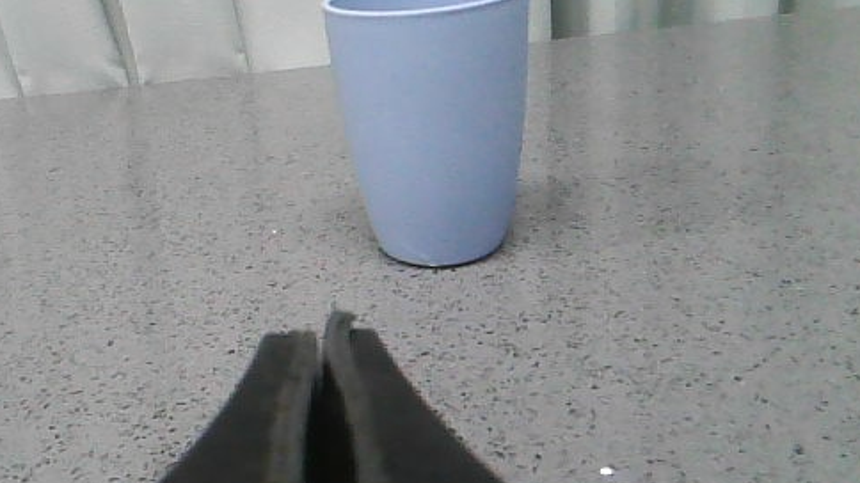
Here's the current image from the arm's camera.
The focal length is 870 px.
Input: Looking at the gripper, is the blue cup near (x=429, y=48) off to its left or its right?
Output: right
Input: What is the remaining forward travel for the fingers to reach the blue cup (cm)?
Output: 20.1
